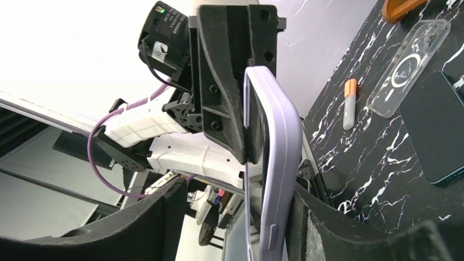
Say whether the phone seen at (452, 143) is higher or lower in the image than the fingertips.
The phone seen at (452, 143) is higher in the image.
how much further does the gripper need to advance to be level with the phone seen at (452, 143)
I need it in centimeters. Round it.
Close to 11 centimeters.
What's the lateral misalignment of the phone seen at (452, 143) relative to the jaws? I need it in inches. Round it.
Estimate: 9 inches right.
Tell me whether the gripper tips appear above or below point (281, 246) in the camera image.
In the camera image, the gripper tips are above point (281, 246).
